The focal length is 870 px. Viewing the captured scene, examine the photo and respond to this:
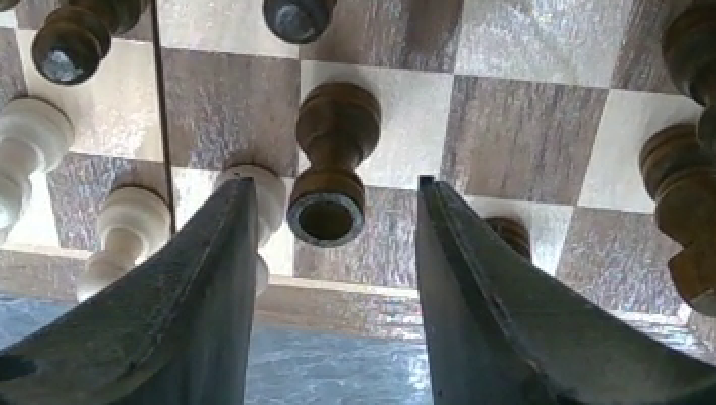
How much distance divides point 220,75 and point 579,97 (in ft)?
0.23

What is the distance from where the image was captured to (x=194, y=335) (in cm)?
8.7

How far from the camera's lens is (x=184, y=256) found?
0.11 meters

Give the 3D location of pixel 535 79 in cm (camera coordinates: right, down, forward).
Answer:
(3.4, -2.4, 16.6)

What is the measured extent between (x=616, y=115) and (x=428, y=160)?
0.127ft

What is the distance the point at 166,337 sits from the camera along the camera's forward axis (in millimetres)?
85

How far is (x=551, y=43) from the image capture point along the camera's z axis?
161mm

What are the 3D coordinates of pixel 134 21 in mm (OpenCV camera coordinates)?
(-41, -33, 155)

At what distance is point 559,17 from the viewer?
0.514ft

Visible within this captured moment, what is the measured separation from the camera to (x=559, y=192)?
185 mm

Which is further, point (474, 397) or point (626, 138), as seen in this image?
point (626, 138)

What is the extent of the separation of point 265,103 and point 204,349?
0.302ft

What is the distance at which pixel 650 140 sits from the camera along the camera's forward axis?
17.3 cm

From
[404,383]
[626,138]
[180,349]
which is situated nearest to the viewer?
[180,349]

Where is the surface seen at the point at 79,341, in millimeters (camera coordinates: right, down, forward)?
(-26, 13, 84)

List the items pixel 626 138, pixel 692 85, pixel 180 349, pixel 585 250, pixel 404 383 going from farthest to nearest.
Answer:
pixel 404 383 → pixel 585 250 → pixel 626 138 → pixel 692 85 → pixel 180 349

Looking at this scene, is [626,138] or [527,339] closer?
[527,339]

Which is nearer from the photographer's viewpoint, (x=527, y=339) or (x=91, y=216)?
(x=527, y=339)

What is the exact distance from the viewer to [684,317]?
8.19 inches

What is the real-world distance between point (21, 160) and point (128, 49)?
3.1cm

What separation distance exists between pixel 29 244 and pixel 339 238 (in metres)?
0.09

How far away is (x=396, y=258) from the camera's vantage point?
20.2cm
